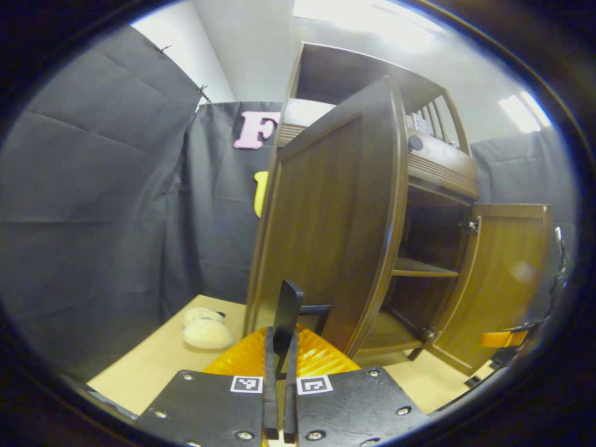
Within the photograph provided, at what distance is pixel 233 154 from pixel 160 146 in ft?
1.497

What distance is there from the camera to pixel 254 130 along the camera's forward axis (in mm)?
1144

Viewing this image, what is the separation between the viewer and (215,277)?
1.098m

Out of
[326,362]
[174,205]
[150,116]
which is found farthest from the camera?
[174,205]

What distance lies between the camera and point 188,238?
41.44 inches

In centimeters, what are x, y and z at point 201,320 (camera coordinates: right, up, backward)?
(-31.7, -37.5, -54.0)

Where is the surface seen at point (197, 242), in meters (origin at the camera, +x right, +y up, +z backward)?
(-0.594, -0.128, -1.068)

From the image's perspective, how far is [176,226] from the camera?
1.017 m

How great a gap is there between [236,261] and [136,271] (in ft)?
1.963

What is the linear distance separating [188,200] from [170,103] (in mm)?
745

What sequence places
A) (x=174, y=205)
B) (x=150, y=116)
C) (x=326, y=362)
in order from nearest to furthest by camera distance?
(x=326, y=362) < (x=150, y=116) < (x=174, y=205)

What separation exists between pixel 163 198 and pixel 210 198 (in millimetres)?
292

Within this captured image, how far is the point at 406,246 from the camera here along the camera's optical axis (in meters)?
0.648

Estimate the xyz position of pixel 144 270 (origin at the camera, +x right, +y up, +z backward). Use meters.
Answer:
(-0.822, -0.291, -0.809)

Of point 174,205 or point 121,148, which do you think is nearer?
point 121,148

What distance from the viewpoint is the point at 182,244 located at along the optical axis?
104.6 centimetres

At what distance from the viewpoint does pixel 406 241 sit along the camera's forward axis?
2.141ft

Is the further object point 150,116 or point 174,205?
point 174,205

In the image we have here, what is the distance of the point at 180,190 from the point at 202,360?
3.396ft

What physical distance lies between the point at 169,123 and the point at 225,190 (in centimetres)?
61.9

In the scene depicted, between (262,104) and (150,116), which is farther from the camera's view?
(262,104)

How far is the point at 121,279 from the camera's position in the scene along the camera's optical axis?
2.114 ft

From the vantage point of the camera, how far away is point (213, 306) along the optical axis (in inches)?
33.38
